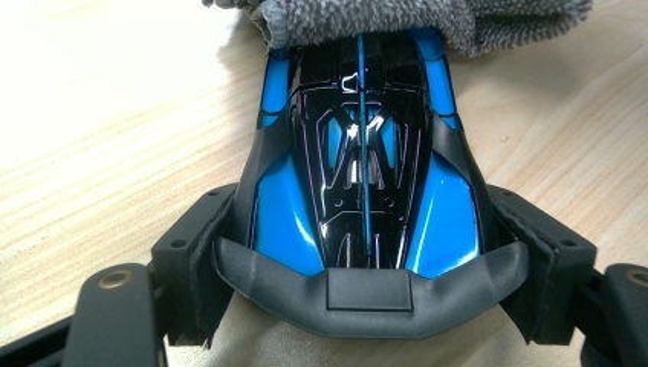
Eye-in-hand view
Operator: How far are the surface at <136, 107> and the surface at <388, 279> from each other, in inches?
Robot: 4.9 in.
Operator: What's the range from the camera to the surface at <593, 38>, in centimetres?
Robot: 15.9 cm.
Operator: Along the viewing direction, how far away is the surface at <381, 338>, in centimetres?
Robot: 5.9 cm.
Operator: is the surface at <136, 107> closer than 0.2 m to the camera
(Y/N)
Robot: Y.
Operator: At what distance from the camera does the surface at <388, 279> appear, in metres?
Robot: 0.063 m.
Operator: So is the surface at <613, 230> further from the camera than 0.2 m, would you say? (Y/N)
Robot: N.
